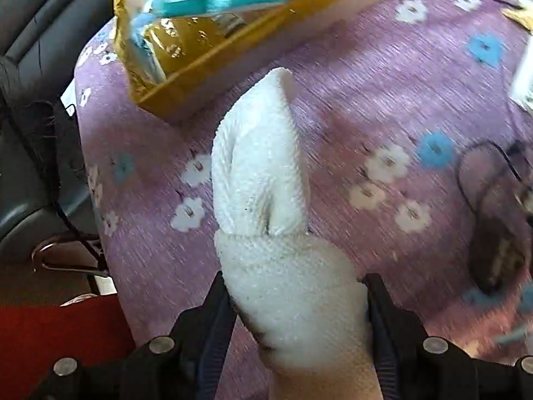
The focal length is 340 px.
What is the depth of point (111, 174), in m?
0.252
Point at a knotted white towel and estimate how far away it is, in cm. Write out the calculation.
Location: (279, 238)
Edges: (239, 317), (362, 283)
Size in the image = sqrt((362 - 239)^2 + (317 - 283)^2) = 128 px
Real size: about 4.1 cm
Depth = focal length * real size / size in the image = 340 * 4.1 / 128 = 10.9 cm
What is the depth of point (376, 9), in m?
0.224
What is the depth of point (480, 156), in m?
0.177
